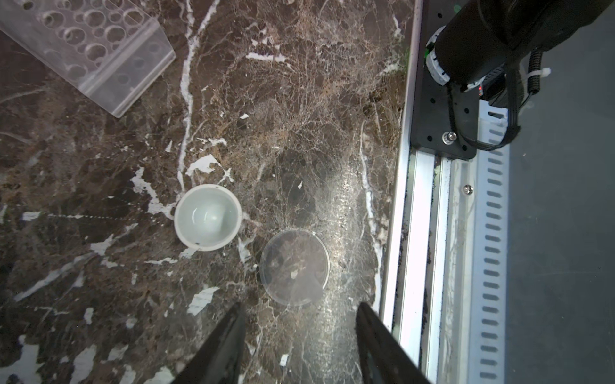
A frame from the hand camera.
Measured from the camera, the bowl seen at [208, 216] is 0.171 meters away.
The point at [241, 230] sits 0.190 meters from the camera.
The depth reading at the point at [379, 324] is 0.077 meters.
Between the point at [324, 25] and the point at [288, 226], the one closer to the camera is the point at [288, 226].
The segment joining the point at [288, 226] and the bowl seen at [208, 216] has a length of 0.068 meters.
